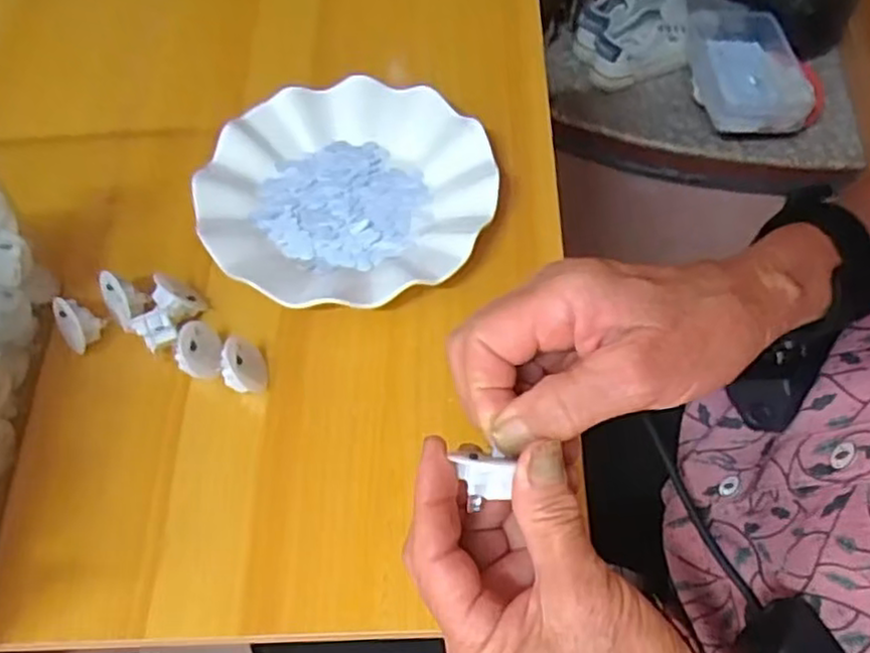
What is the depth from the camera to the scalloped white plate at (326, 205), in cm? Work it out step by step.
Edge pixels: (190, 192), (500, 192)
True size across the view ≈ 19.8 cm
Size in pixels = 500 − 190 = 310 px
Focal length ≈ 720 px
Distance from the camera = focal length × true size ÷ size in pixels = 720 × 19.8 ÷ 310 = 46.0 cm
